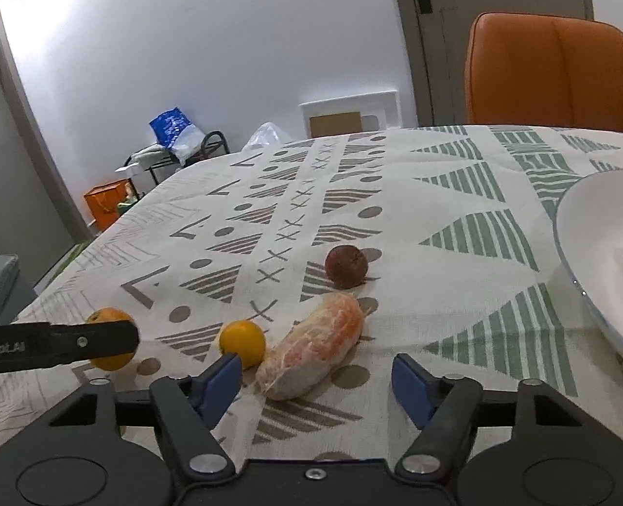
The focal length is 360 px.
measured depth of the point at x=278, y=189: 362 millimeters.
viewer distance to the point at x=269, y=372: 163 millimeters.
the point at x=400, y=259–the point at x=99, y=402 distance: 191 millimeters.
depth to the point at x=400, y=259: 225 millimeters.
the point at x=585, y=364 depth: 128 millimeters.
est. distance the point at x=585, y=364 to the point at x=269, y=372: 152 millimeters.
range to the point at x=99, y=402: 71 millimeters.
the point at x=416, y=341 z-depth: 172 millimeters.
